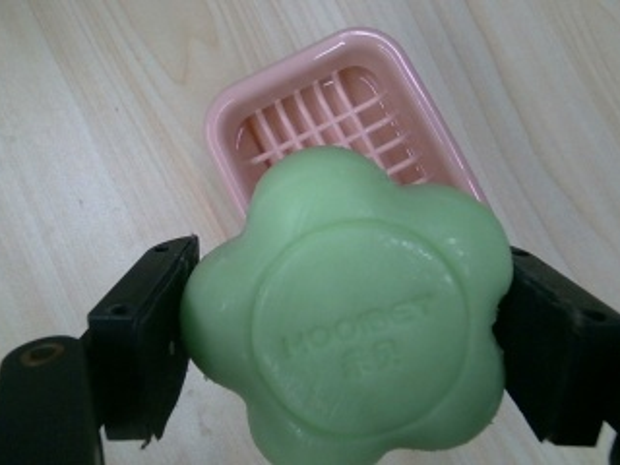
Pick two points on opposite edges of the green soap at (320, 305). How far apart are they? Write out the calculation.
True span ≈ 5.6 cm
Opposite edges: (184, 296), (493, 318)
Span in pixels = √((493 − 184)² + (318 − 296)²) = 310 px
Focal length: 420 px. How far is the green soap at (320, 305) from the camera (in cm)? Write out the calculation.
Depth = focal length × true span ÷ span in pixels = 420 × 5.6 ÷ 310 = 7.6 cm
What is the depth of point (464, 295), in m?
0.071
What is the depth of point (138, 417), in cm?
7.0
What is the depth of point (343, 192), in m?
0.071
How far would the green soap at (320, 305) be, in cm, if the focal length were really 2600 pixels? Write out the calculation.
Depth = focal length × true span ÷ span in pixels = 2600 × 5.6 ÷ 310 = 47.0 cm
